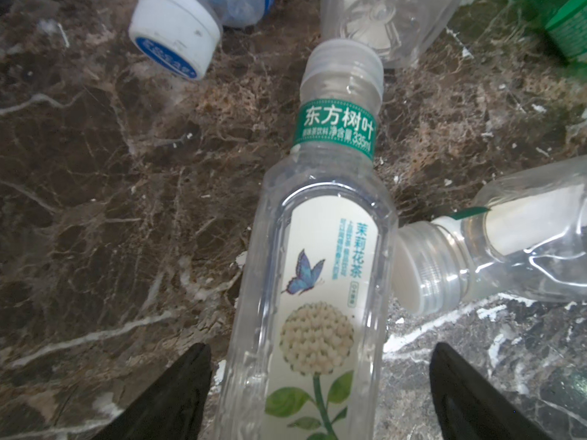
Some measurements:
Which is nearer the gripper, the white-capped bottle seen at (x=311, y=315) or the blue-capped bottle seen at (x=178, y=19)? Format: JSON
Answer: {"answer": "white-capped bottle"}
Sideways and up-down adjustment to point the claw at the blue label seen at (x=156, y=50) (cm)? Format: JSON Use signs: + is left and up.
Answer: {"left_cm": 6.7, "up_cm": 9.8}
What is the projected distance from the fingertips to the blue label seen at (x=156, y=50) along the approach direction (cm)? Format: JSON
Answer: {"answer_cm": 6.3}
